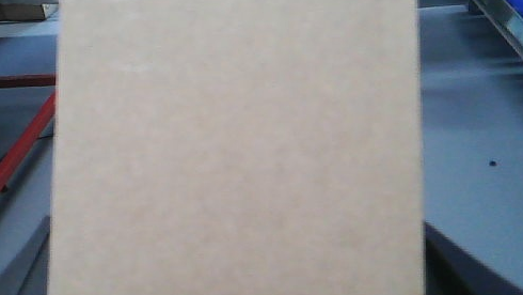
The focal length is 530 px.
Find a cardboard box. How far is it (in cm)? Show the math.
Location: (237, 112)
Opposite edges: (56, 122), (420, 122)
Apparent size = 420 - 56 = 364 px
True size ≈ 5.0 cm
Depth = focal length * true size / apparent size = 530 * 5.0 / 364 = 7.3 cm
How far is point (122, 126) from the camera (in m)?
0.07
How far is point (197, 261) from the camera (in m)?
0.07
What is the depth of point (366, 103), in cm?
7.2
